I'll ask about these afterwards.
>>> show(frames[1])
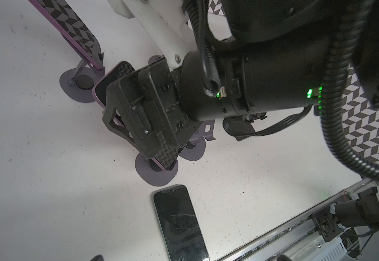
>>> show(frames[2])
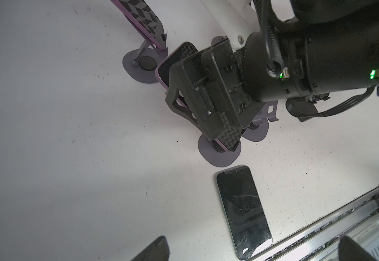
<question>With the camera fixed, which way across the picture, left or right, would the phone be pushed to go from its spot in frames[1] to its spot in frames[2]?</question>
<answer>right</answer>
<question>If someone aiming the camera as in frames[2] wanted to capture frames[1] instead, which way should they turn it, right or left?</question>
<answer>right</answer>
